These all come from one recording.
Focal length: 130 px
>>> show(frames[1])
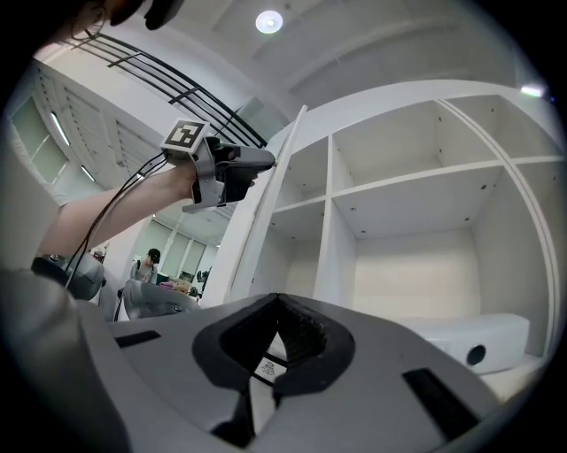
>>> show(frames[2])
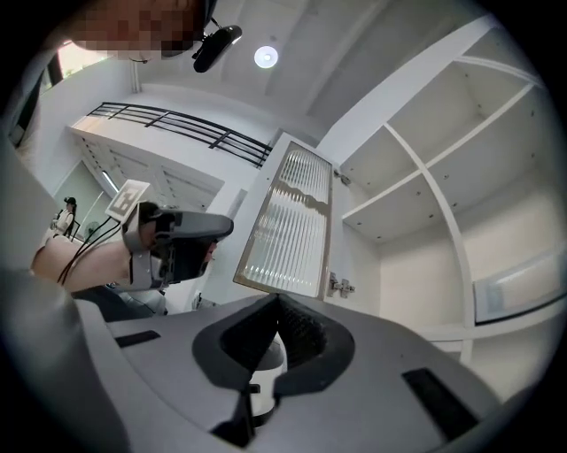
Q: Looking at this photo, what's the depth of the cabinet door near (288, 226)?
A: 33.4 cm
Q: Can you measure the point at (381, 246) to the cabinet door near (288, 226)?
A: 42.0 cm
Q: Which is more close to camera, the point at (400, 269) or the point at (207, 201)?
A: the point at (400, 269)
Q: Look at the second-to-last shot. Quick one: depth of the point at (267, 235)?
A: 50.9 cm
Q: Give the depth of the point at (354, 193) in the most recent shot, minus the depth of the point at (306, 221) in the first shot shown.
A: 12.8 cm
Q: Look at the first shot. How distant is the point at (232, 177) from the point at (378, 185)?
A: 28.3 cm
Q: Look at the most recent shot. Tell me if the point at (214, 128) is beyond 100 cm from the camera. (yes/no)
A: yes
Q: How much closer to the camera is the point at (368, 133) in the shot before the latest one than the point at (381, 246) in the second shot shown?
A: 9.6 cm
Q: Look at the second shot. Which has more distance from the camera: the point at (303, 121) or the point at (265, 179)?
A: the point at (303, 121)
